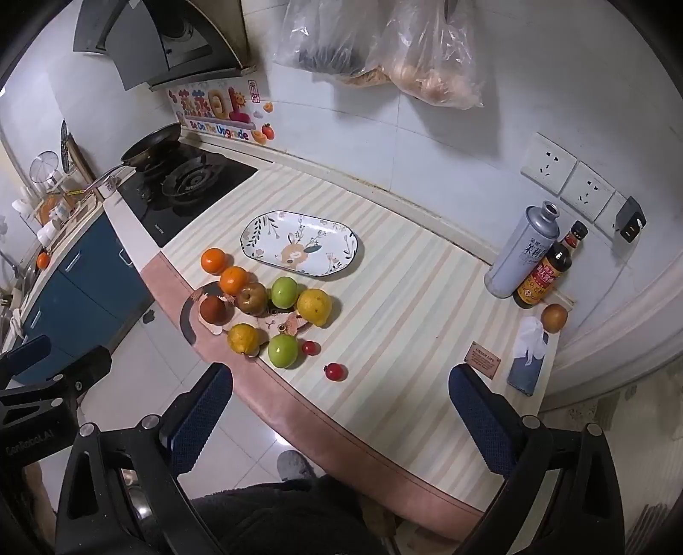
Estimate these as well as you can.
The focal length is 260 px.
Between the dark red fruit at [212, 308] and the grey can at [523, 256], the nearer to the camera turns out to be the grey can.
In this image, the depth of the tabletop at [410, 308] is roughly 52.0cm.
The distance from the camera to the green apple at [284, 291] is 49.1cm.
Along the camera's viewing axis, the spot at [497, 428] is 6.9cm out.
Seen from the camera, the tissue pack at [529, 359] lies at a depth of 42.3cm.
